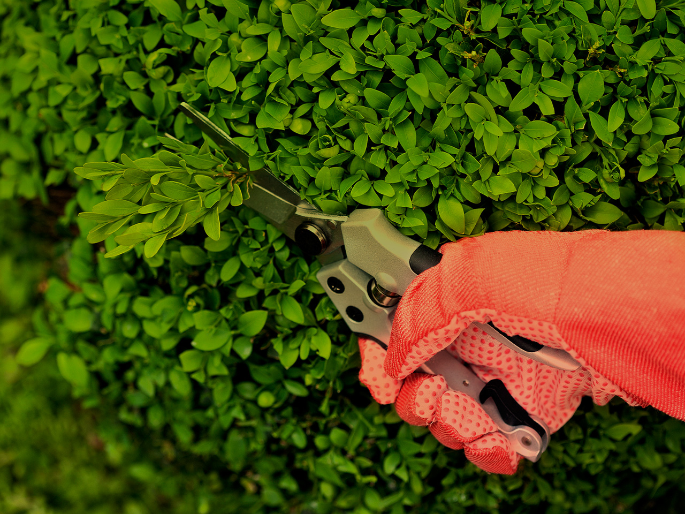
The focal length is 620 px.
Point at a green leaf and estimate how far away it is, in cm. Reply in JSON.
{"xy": [115, 208], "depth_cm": 23.3}
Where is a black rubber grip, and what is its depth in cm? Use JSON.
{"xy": [508, 406], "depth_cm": 26.3}
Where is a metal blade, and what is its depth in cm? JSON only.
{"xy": [273, 193], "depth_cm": 27.3}
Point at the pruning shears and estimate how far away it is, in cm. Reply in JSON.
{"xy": [381, 286], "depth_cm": 26.1}
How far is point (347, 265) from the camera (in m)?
0.27
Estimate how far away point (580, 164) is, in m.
0.26
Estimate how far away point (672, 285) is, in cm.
20.8
